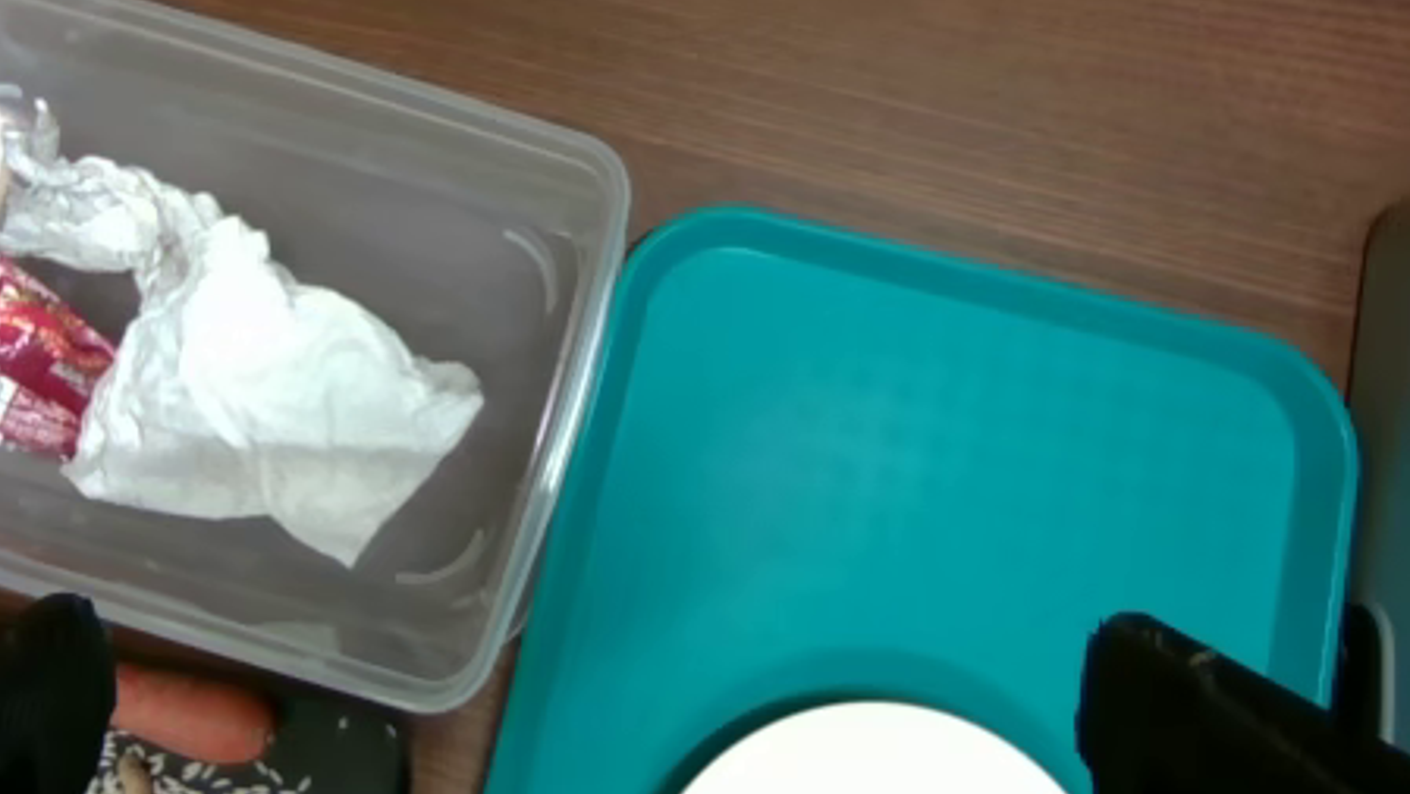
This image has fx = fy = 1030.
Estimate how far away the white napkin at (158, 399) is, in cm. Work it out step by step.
True span ≈ 10.8 cm
Edge pixels: (93, 498), (266, 240)
Span in the image = √((266 − 93)² + (498 − 240)²) = 311 px
Depth = focal length × true span ÷ span in the image = 1030 × 10.8 ÷ 311 = 35.8 cm
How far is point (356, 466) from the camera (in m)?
0.388
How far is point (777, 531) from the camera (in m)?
0.407
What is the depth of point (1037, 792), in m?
0.381
